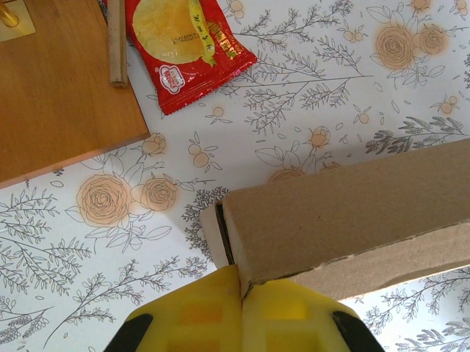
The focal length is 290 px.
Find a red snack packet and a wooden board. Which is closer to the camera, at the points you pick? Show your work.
Red snack packet: pixel (189, 62), depth ≈ 22.0 cm
Wooden board: pixel (64, 115), depth ≈ 20.0 cm
Compare the depths: 20.0 < 22.0
Answer: wooden board
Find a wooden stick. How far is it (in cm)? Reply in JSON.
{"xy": [116, 44], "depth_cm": 19.7}
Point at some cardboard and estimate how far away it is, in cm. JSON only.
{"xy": [364, 227], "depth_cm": 8.4}
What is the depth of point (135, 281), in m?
0.22
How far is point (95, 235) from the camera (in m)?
0.22
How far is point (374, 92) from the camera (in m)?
0.26
